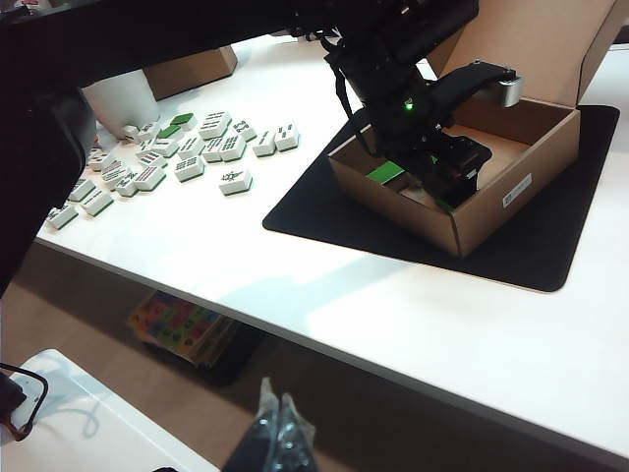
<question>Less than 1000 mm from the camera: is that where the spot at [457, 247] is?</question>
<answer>yes</answer>
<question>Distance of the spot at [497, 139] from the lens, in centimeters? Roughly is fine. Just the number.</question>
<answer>55</answer>
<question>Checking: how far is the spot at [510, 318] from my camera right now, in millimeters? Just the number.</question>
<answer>384</answer>
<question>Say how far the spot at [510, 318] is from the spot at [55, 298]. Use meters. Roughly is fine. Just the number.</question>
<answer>2.12</answer>
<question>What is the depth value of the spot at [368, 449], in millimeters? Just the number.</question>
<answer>1110</answer>
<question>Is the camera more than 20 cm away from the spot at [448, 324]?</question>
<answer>yes</answer>
